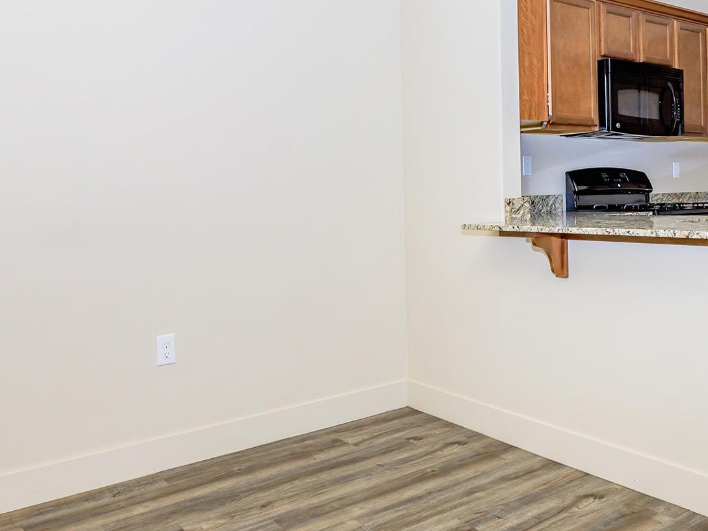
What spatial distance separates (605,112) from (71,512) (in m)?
2.96

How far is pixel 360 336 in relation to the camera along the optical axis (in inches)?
139

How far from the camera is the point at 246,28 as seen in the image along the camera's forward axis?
310 cm

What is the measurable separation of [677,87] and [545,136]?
0.92m

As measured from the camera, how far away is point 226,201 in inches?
123

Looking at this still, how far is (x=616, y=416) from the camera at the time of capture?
262 cm

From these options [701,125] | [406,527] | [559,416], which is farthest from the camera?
[701,125]

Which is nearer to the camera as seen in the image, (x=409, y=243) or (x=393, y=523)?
(x=393, y=523)

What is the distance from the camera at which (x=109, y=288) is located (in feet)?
9.59

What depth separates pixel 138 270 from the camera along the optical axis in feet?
9.75

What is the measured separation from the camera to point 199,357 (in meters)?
3.13

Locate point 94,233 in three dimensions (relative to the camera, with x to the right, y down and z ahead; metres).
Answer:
(-0.94, -0.14, 2.88)

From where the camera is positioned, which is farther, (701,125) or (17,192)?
(701,125)

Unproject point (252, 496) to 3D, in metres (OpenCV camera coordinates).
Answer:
(-0.33, 0.79, 2.75)

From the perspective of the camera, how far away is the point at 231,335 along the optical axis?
10.5ft

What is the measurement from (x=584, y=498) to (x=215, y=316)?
5.25 feet

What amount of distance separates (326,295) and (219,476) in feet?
2.86

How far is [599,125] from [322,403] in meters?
1.98

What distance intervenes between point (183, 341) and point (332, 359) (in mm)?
701

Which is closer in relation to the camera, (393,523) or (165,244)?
(393,523)

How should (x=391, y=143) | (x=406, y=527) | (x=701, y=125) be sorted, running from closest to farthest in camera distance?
(x=406, y=527) → (x=391, y=143) → (x=701, y=125)

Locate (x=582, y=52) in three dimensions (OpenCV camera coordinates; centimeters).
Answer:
(121, -113, 363)

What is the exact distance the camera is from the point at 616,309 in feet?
8.50
